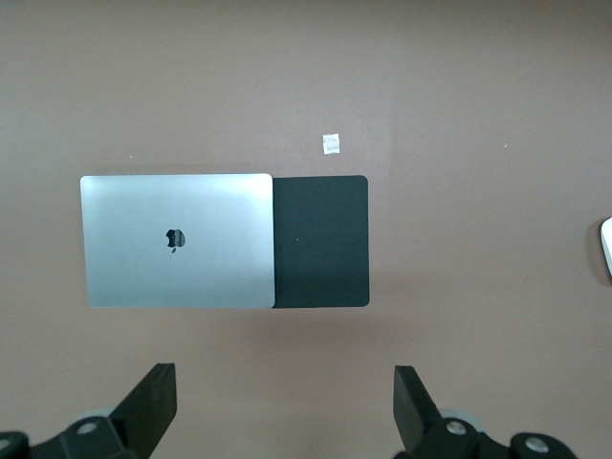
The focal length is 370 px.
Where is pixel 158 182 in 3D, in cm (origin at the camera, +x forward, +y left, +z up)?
(57.0, 23.3, 7.9)

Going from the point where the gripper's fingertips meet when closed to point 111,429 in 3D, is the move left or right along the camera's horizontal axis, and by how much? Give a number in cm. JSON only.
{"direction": "left", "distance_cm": 4.7}

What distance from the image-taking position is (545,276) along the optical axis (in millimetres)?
579

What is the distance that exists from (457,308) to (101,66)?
0.674 meters

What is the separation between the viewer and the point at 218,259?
1.898ft

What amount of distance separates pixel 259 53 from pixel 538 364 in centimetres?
66.0

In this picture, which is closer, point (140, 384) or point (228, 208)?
point (140, 384)

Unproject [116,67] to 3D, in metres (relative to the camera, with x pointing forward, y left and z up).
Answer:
(0.568, 0.298, 0.257)

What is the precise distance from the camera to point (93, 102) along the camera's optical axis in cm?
57.5

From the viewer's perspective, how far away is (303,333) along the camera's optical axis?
59.9cm

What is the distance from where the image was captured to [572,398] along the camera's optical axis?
59.5 cm

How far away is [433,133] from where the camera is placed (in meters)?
0.563

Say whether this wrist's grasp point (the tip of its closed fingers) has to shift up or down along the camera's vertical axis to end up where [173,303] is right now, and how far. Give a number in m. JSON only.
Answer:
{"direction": "down", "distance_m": 0.049}

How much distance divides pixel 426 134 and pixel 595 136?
25.4 cm

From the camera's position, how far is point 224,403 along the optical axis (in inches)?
24.17

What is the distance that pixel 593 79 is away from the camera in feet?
1.800

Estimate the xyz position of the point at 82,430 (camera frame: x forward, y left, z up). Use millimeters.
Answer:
(103, 63, -55)

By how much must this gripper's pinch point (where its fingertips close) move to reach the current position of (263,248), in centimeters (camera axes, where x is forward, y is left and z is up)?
(41.2, 6.0, 4.0)

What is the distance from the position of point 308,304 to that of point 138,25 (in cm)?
50.5

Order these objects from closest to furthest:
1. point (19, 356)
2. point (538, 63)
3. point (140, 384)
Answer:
point (140, 384)
point (538, 63)
point (19, 356)

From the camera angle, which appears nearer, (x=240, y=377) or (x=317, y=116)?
(x=317, y=116)

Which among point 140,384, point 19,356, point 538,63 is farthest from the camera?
point 19,356

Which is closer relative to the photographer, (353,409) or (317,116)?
(317,116)

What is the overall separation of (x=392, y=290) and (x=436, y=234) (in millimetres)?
111

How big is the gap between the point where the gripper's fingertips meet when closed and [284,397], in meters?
0.493

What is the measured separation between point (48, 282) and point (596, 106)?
2.965 ft

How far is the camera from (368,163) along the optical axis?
57.1 centimetres
